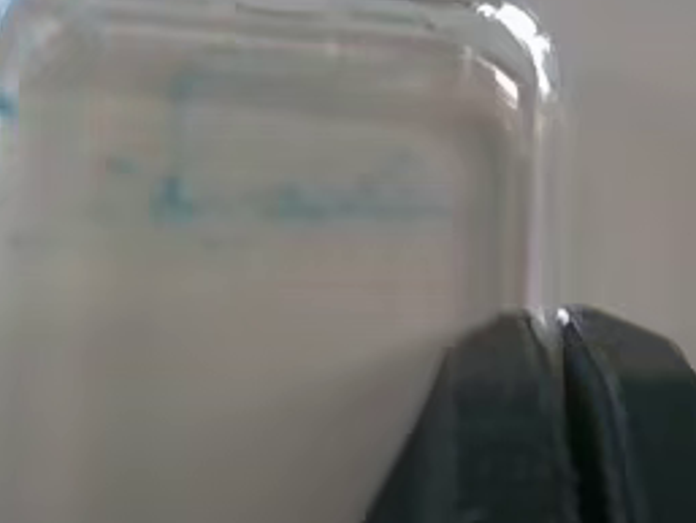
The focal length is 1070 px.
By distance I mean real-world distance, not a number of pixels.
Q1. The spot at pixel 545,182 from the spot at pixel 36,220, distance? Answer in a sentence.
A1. The spot at pixel 545,182 and the spot at pixel 36,220 sit about 2.0 in from each other.

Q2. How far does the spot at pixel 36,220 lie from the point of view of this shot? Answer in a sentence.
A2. From the viewpoint of this photo, the spot at pixel 36,220 is 4.3 in away.

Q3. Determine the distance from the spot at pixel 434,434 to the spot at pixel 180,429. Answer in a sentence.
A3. Taking depth into account, the spot at pixel 434,434 and the spot at pixel 180,429 are 1.1 in apart.

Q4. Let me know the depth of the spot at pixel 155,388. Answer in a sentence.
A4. The range from the camera to the spot at pixel 155,388 is 4.0 in.

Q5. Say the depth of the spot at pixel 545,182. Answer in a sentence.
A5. The spot at pixel 545,182 appears at a camera distance of 4.4 in.

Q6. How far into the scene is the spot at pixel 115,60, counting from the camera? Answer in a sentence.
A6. Along the camera's viewing axis, the spot at pixel 115,60 is 4.6 in out.

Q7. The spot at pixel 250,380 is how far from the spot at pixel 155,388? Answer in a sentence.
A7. The estimated distance from the spot at pixel 250,380 to the spot at pixel 155,388 is 0.3 in.

